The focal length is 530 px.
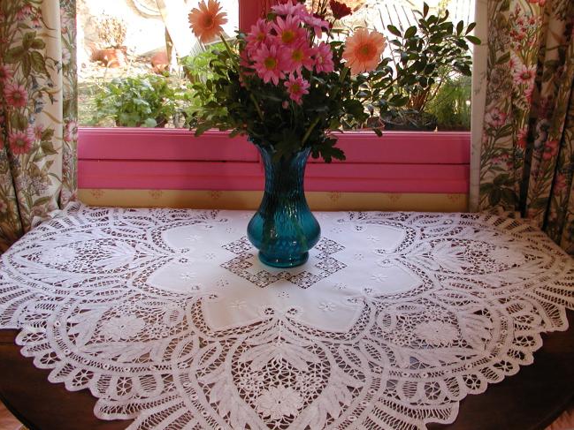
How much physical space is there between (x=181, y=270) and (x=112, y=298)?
17cm

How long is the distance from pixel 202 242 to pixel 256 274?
213 mm

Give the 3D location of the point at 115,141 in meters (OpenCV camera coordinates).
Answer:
(-0.50, -0.21, 1.53)

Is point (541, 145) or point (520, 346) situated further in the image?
point (541, 145)

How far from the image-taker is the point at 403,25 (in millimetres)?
1533

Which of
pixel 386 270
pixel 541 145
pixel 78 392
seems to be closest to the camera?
pixel 78 392

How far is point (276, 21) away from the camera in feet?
3.03

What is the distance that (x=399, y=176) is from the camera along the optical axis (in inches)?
61.2

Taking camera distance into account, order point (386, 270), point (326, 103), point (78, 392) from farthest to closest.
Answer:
point (386, 270)
point (326, 103)
point (78, 392)

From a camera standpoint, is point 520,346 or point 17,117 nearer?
point 520,346

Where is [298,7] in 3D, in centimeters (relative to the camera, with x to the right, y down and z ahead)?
(2, -37, 93)

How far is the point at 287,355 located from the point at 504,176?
0.90 metres

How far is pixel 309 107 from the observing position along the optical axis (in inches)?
38.3

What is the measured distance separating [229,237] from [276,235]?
0.23 meters

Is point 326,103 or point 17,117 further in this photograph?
point 17,117

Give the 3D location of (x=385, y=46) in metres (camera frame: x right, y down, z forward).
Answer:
(0.18, -0.30, 0.95)

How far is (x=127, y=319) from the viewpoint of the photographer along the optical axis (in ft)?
3.22

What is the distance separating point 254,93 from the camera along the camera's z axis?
3.17 feet

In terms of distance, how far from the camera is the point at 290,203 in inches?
44.1

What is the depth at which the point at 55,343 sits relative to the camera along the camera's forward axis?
902mm

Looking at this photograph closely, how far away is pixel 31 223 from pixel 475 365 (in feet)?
3.84

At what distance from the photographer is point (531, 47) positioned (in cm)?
135

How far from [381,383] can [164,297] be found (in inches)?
18.5
